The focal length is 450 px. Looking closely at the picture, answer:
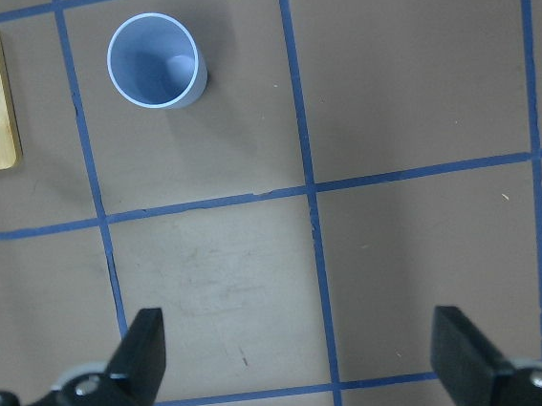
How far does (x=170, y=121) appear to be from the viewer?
1.603ft

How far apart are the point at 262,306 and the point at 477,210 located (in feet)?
0.851

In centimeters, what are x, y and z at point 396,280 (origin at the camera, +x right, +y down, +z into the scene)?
(14.0, 8.7, 50.1)

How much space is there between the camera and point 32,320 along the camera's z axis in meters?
0.525

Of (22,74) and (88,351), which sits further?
(88,351)

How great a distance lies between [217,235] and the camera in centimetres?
50.3

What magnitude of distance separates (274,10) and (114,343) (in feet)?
1.368

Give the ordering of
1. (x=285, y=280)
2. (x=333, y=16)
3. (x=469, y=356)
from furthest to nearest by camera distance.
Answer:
1. (x=285, y=280)
2. (x=333, y=16)
3. (x=469, y=356)

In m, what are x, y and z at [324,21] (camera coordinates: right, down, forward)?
(0.056, -0.189, 0.468)

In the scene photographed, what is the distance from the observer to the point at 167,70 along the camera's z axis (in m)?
0.481

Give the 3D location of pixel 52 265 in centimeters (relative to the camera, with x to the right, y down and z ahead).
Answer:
(-25.5, 7.2, 51.5)

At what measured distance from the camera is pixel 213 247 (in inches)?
19.88

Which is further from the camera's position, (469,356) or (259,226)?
(259,226)

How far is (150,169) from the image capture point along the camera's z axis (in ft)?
1.628

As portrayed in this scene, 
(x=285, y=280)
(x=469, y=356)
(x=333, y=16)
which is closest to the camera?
(x=469, y=356)

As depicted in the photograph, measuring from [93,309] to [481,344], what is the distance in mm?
490

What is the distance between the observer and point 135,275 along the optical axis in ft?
1.683

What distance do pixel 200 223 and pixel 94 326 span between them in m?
0.180

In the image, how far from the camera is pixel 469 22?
0.462m

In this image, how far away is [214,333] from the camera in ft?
1.701

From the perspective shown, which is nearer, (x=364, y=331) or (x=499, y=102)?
(x=499, y=102)

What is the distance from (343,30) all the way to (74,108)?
11.92 inches

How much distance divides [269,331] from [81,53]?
1.221 ft
